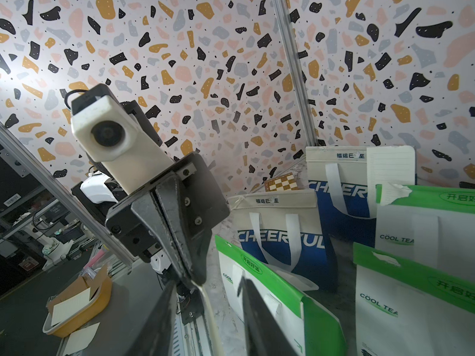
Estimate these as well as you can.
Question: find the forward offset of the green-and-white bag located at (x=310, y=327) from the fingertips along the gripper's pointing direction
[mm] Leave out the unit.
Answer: 97

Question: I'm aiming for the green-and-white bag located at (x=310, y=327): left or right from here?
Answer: right

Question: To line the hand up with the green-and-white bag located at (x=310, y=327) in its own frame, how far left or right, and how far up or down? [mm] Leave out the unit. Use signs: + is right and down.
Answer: 135, 206

